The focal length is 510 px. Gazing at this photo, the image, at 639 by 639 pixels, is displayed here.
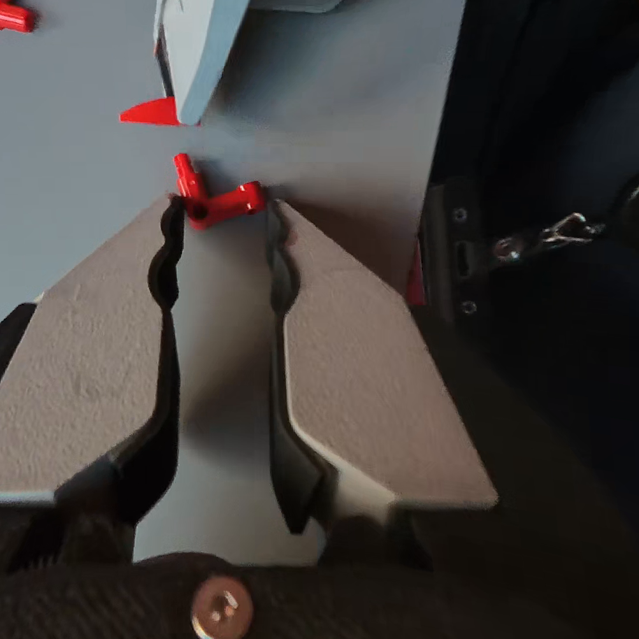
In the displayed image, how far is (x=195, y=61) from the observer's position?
11.8cm

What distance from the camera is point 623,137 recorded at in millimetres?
192

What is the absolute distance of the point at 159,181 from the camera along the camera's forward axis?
146 mm

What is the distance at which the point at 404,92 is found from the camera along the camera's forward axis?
0.164m

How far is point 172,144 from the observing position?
0.485 ft

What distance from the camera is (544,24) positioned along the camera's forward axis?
0.277 metres

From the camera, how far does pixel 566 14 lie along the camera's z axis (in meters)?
0.278

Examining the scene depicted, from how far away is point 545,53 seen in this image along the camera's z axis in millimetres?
274

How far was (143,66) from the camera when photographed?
5.83 inches
